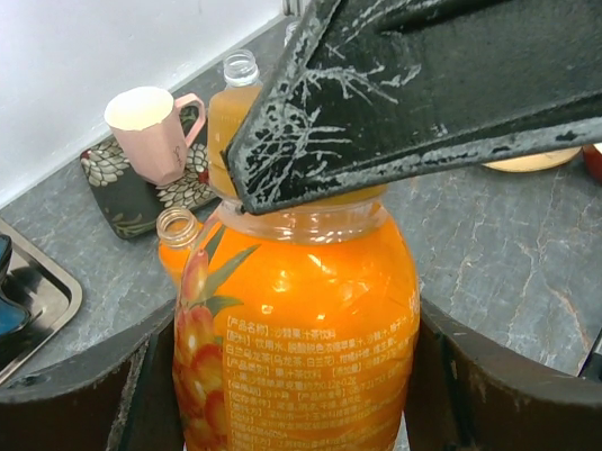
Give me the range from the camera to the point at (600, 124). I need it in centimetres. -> 6.2 cm
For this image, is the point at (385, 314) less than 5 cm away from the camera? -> no
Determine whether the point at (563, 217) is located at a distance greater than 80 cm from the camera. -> no
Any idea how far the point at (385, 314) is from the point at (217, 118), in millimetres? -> 54 mm
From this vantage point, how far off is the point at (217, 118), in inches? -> 3.6 in
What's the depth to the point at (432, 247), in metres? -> 0.539 m
